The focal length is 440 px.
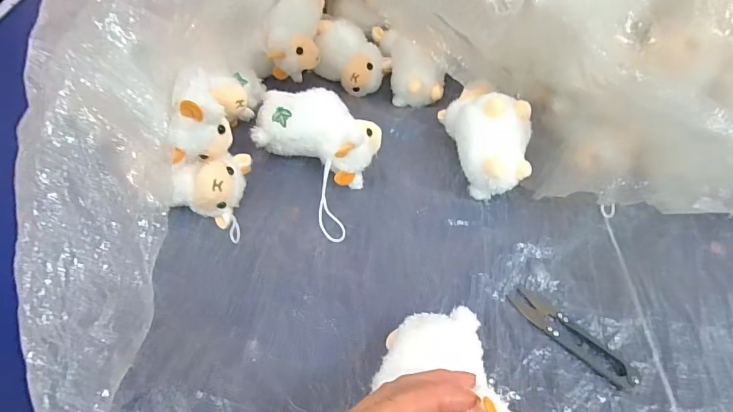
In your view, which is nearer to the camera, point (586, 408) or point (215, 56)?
point (586, 408)

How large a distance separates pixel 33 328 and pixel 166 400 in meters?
0.094

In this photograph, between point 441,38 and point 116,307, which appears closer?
point 116,307

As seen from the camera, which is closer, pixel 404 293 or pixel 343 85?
pixel 404 293

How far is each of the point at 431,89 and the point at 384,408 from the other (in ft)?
1.161

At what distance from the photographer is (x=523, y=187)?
43.8 centimetres

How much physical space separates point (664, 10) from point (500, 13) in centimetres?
13.0

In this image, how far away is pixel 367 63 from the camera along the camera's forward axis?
1.595ft

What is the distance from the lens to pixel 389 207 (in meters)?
0.416

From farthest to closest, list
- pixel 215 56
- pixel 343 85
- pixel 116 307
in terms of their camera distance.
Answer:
1. pixel 343 85
2. pixel 215 56
3. pixel 116 307

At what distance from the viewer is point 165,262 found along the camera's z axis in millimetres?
367

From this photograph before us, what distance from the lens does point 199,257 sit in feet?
1.231

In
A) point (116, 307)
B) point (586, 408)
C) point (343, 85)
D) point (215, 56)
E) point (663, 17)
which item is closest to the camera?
point (116, 307)

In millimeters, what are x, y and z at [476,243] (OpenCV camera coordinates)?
(97, 33, 387)

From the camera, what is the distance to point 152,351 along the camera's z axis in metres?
0.309

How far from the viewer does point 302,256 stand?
1.241 ft

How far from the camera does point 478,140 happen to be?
1.272 feet

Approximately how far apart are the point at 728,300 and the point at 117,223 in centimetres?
45.4

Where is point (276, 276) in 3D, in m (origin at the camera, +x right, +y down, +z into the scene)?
(-0.075, 0.059, 0.365)

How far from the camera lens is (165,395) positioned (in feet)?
0.964

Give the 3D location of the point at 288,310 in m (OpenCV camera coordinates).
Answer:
(-0.062, 0.083, 0.347)

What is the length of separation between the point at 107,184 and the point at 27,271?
76mm

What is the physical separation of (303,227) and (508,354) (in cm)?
20.0
